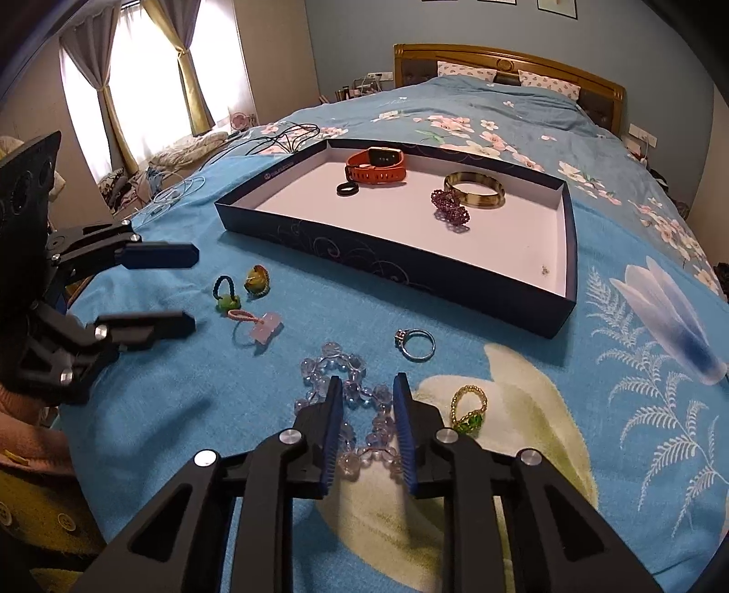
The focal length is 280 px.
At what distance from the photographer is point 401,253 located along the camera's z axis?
0.153m

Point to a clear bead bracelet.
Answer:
(346, 392)

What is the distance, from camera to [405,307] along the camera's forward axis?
162 millimetres

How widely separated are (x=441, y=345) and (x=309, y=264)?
0.109 meters

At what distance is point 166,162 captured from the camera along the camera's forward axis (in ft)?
4.774

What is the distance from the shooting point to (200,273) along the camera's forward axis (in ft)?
0.684

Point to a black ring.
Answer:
(347,189)

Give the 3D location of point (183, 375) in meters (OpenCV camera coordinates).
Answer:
(-0.114, 0.037, 0.145)

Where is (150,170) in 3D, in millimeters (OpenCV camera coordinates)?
(-1592, -1073, 1398)

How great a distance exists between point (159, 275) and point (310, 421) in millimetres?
232

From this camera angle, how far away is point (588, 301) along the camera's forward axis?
0.148m

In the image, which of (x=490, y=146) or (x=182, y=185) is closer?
(x=182, y=185)

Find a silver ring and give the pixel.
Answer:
(416,345)

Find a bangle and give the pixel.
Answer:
[475,196]

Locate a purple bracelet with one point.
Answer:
(451,210)

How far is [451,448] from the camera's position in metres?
0.071

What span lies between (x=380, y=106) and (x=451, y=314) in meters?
1.129

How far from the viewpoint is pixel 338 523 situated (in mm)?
92

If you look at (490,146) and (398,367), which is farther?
(490,146)

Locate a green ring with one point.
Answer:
(469, 411)

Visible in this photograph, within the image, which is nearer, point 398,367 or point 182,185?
point 398,367

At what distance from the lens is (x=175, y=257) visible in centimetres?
14.6

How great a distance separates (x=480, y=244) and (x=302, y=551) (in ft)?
0.710
